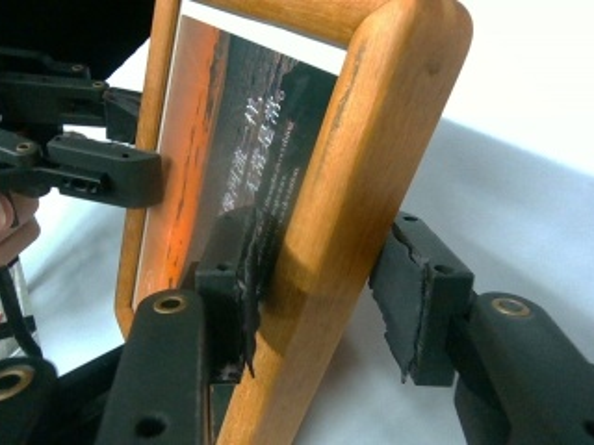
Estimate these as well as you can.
the point at (522, 260) vs the point at (132, 115) closest	point at (522, 260)
estimated depth of the point at (238, 284) (cm)	7.1
which farther the point at (69, 104) vs the point at (216, 323)	point at (69, 104)
farther from lens, the point at (249, 342) or the point at (80, 301)	point at (80, 301)
